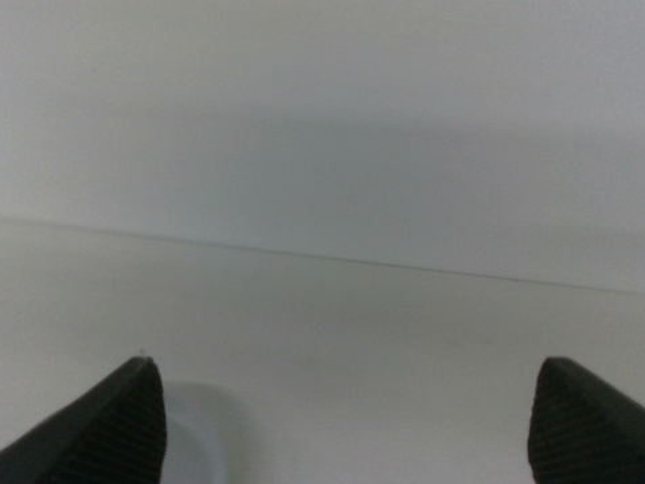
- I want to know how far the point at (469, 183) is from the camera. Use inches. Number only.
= 22.6
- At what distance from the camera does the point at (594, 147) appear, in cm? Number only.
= 52.7
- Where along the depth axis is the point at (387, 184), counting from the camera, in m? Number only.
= 0.591
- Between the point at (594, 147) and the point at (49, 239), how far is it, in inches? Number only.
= 22.3
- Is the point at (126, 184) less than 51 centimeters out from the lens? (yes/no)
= no
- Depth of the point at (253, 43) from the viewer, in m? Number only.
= 0.527
